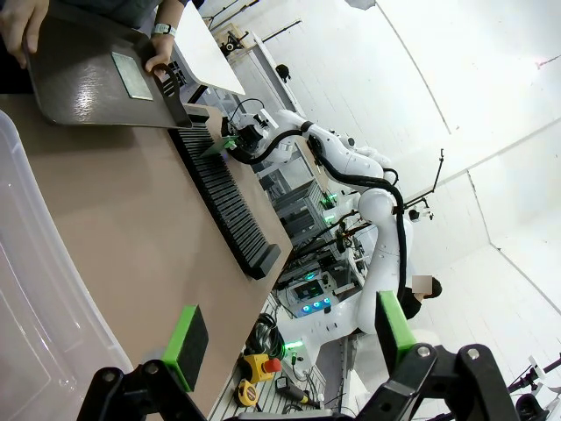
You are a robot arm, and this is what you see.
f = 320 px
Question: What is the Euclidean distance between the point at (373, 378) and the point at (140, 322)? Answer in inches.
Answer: The distance is about 143.2 inches.

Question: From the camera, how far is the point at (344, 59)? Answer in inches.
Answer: About 151.1 inches from the camera.

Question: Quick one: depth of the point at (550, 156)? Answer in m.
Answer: 3.422 metres.

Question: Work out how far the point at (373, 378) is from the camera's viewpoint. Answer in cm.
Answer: Its depth is about 331.5 centimetres.

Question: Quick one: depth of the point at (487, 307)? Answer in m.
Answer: Roughly 3.039 metres from the viewpoint.

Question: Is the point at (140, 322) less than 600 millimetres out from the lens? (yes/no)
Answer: yes

